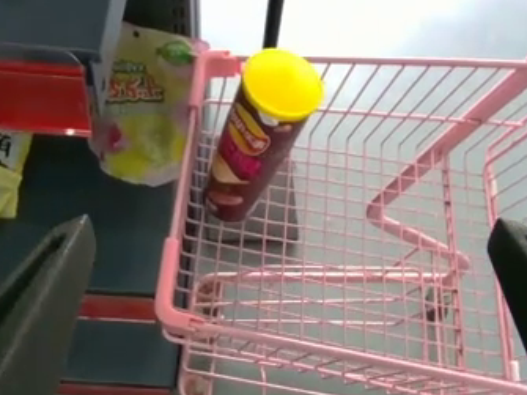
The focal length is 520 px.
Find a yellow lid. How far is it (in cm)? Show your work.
Location: (280, 81)
Endpoints: (253, 55), (311, 112)
Size in the image = sqrt((311 - 253)^2 + (112 - 55)^2) = 81 px
Physical size ≈ 6.8 cm
Depth = focal length * physical size / size in the image = 520 * 6.8 / 81 = 43.7 cm
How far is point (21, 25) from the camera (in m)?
0.272
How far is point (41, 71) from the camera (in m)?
0.268
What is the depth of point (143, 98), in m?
0.623
